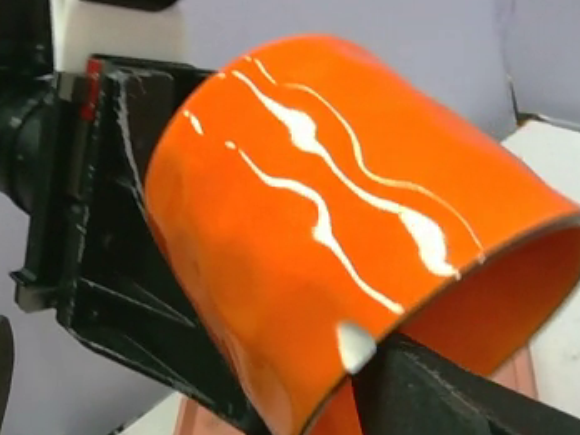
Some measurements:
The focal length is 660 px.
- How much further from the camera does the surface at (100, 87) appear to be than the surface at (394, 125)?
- 6.3 centimeters
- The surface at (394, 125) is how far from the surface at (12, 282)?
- 59.8 centimeters
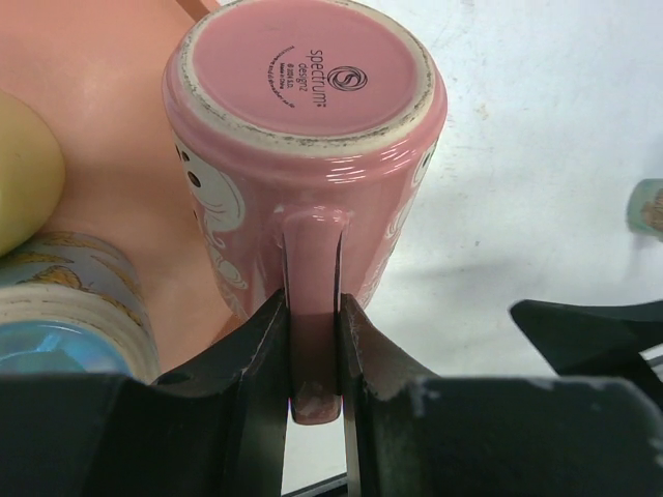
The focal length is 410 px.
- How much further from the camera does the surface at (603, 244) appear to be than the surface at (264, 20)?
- 40.4 centimeters
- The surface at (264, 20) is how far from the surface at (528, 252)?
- 42.1 centimeters
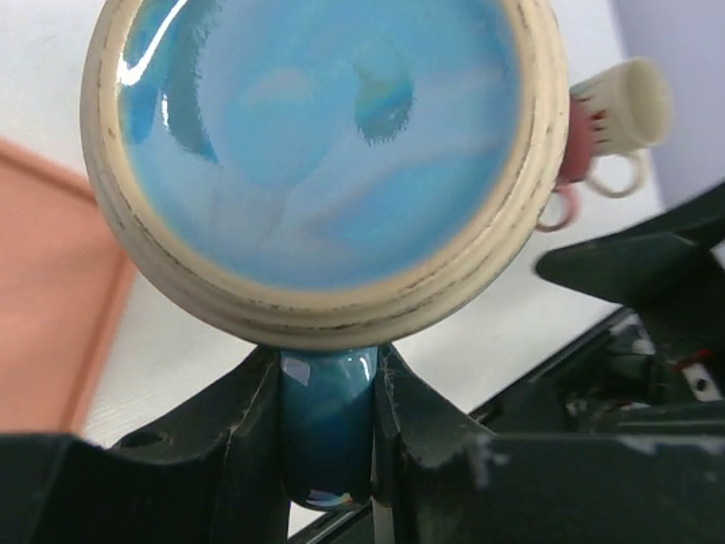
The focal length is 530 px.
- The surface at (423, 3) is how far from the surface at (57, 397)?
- 34.9 centimeters
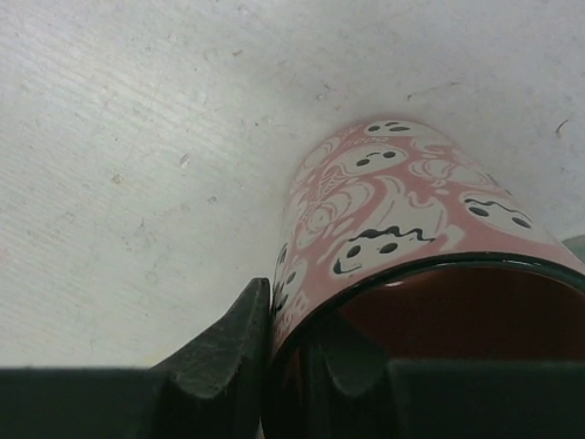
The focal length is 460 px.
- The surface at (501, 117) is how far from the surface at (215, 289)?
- 15.2 centimeters
